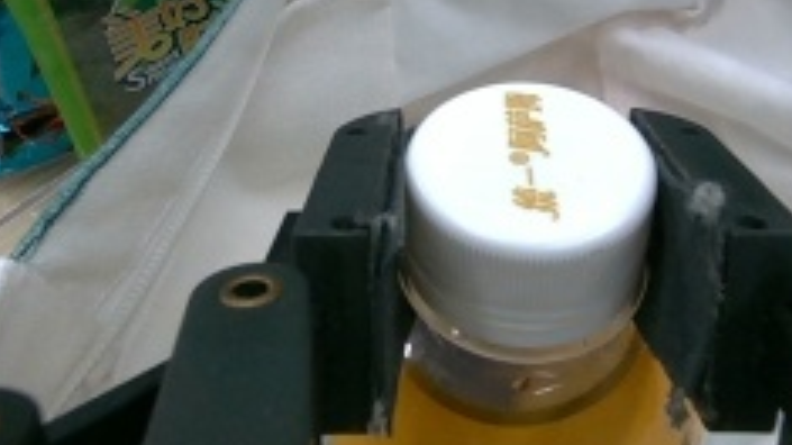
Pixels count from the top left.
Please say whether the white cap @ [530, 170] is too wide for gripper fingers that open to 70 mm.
nope

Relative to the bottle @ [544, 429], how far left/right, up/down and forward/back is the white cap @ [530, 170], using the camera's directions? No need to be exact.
left by 2 mm; up by 32 mm; back by 2 mm

